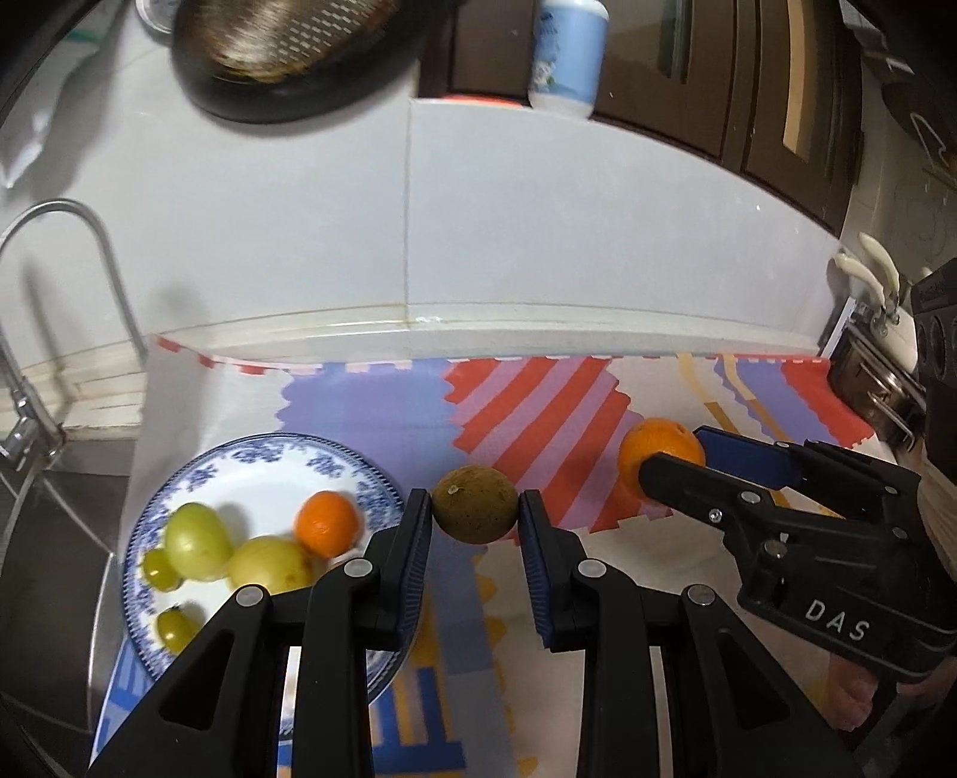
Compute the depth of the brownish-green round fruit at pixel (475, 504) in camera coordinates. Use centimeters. 11.5 centimeters.
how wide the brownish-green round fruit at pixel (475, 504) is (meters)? Roughly 0.029 meters.
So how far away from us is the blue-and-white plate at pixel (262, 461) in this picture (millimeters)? Somewhere near 245 millimeters.
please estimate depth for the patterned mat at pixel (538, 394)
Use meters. I'd estimate 0.342 meters.
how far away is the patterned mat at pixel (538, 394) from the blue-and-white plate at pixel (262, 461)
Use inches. Around 9.7 inches, point to point.
